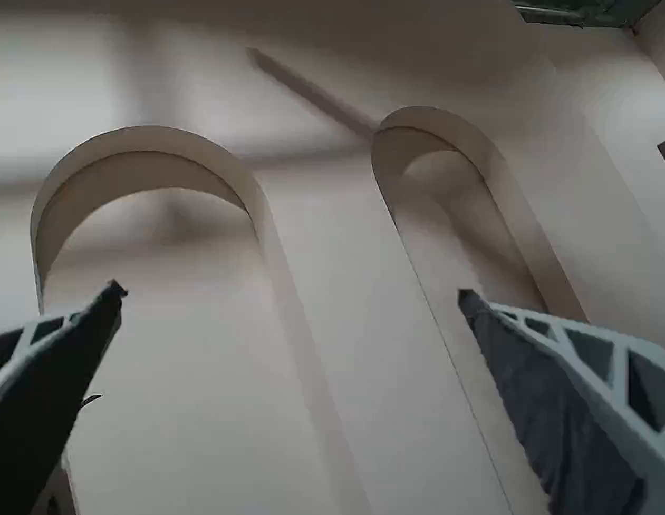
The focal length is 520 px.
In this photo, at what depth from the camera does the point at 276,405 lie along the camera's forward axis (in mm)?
1805

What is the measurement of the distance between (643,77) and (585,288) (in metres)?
2.628

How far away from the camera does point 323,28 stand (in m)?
2.317

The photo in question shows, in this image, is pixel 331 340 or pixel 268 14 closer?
pixel 331 340

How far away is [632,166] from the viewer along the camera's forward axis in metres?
3.319

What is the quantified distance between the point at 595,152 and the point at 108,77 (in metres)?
2.555

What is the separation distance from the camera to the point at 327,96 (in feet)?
7.072

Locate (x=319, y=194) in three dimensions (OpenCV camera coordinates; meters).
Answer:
(-0.045, -0.233, 1.954)

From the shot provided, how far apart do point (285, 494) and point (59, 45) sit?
1764 mm

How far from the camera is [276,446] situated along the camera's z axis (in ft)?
5.766

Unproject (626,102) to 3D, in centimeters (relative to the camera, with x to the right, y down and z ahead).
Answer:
(221.4, -110.6, 363.8)

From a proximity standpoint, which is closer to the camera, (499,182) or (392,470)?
(392,470)

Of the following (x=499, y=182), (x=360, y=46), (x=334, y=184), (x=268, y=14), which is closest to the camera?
(x=334, y=184)

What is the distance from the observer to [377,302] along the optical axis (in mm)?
1891

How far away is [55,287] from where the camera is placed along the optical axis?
5.338 feet

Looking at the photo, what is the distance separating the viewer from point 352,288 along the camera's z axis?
1.869 metres

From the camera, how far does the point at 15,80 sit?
1.589 m

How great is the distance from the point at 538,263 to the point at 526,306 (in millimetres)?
214

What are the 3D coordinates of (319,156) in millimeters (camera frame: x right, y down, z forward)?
(-46, -392, 2018)

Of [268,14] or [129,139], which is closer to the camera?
[129,139]

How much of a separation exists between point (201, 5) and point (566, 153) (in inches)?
79.53

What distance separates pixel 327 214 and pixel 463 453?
953 millimetres

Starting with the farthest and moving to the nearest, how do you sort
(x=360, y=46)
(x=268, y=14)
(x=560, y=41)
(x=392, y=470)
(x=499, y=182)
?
1. (x=560, y=41)
2. (x=499, y=182)
3. (x=360, y=46)
4. (x=268, y=14)
5. (x=392, y=470)
